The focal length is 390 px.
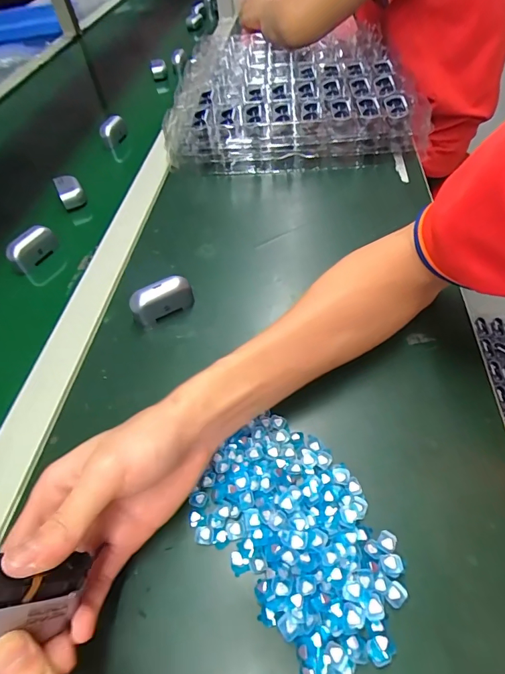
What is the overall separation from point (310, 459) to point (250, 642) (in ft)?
0.37

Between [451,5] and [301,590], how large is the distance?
86.6 cm

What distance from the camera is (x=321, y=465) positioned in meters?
0.28

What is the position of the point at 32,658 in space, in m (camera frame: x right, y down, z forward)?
(-0.099, 0.144, 0.176)

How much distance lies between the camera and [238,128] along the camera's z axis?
1.691 feet

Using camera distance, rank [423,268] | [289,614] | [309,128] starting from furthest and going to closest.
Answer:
[309,128] → [423,268] → [289,614]

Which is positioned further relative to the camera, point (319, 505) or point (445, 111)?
point (445, 111)

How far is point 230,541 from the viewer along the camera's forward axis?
9.93 inches

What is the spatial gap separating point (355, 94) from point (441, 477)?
0.52 m

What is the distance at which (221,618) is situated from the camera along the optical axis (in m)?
0.23

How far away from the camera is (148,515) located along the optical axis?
0.24m

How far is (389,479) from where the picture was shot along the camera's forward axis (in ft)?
0.89

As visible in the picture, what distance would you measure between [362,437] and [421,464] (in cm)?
4.3

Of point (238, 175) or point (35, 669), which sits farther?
point (238, 175)

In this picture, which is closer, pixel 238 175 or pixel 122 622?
pixel 122 622

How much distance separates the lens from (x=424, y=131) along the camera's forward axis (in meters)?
0.50

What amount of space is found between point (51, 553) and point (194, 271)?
0.30m

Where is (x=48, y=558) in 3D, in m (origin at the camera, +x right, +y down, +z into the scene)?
(-0.096, 0.104, 0.183)

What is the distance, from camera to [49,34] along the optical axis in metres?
1.06

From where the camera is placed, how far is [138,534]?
0.782 ft

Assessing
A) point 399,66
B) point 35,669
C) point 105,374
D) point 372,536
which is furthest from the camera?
point 399,66

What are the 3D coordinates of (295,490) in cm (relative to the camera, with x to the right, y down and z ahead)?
(2.9, 10.4, 26.4)

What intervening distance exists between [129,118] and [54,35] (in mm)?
455
